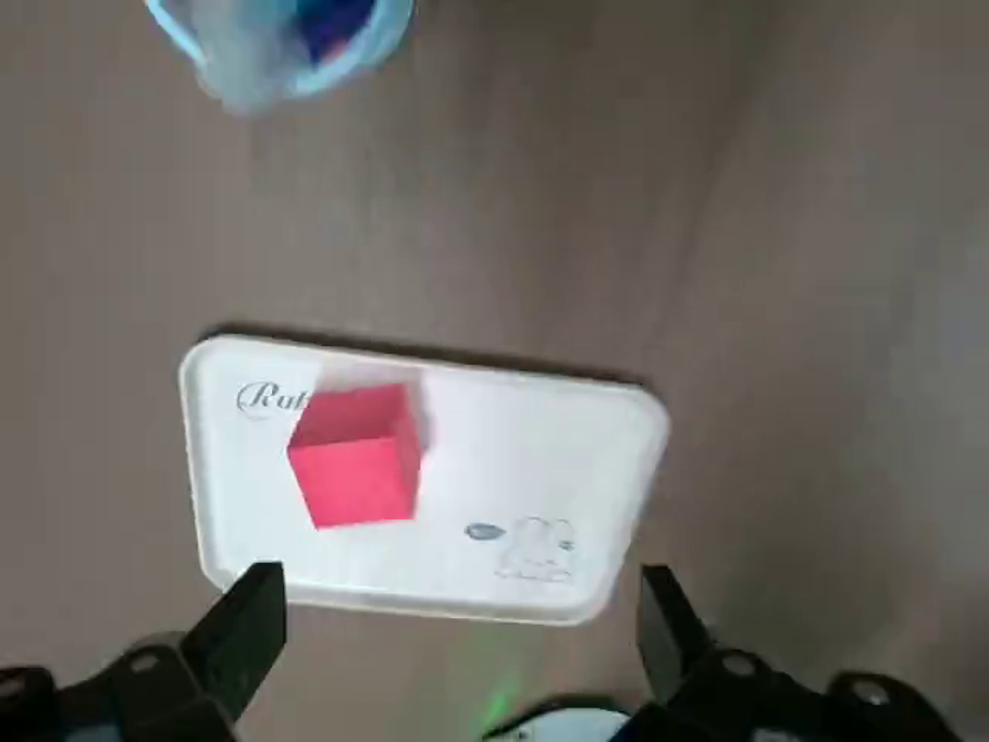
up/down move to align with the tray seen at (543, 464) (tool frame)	Down by 43 mm.
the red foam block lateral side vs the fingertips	Left.
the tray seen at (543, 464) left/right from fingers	Right by 36 mm.
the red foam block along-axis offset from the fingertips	188 mm.
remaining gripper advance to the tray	266 mm.
